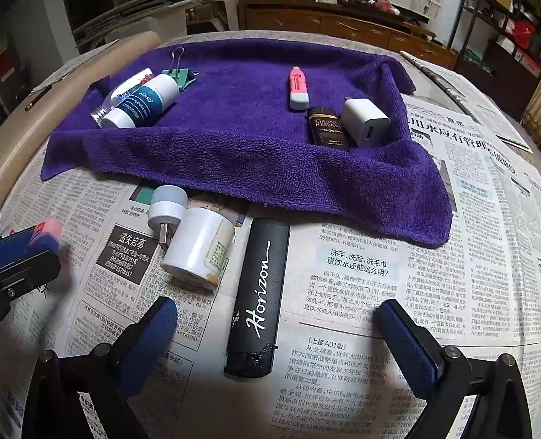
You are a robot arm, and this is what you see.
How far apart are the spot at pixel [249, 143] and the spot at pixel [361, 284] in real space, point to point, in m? 0.09 m
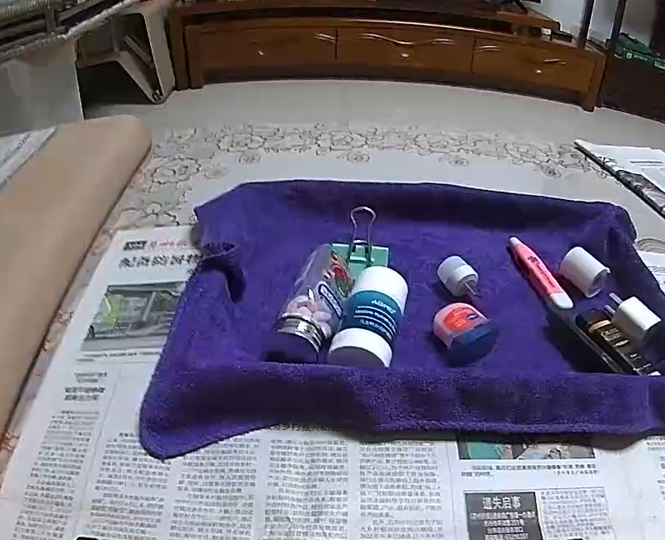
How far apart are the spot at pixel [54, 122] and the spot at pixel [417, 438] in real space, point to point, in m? 1.55 m
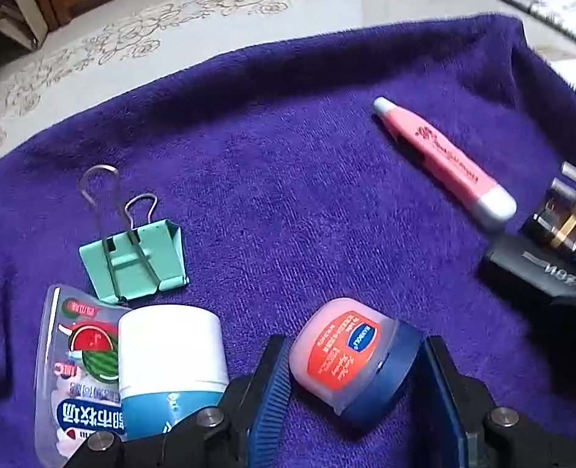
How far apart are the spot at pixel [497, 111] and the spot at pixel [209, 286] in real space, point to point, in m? 0.18 m
